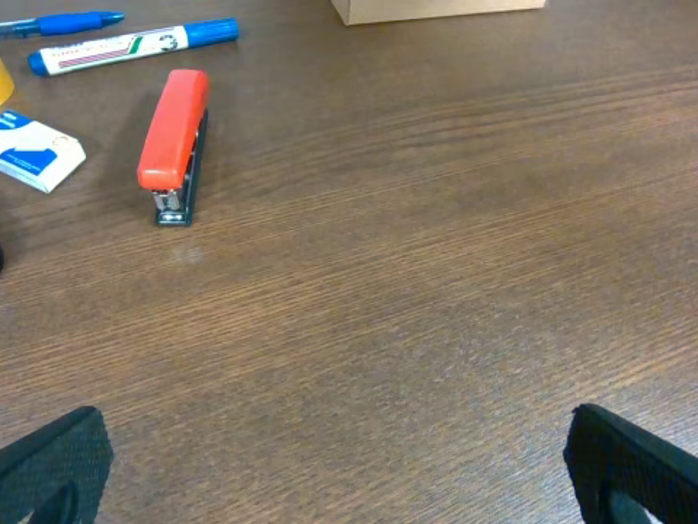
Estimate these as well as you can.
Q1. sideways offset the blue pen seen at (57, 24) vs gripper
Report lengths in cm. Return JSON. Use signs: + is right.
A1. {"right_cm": -20.1}

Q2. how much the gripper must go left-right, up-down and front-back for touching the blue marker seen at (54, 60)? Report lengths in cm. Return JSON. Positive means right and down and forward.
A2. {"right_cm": -18.5, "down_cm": -5.7, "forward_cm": 25.4}

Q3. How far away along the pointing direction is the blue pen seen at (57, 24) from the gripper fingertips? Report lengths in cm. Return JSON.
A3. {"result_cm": 29.7}

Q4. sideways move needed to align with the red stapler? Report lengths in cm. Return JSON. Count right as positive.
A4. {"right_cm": -8.0}

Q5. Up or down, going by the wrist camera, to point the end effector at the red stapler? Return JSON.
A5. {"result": "up"}

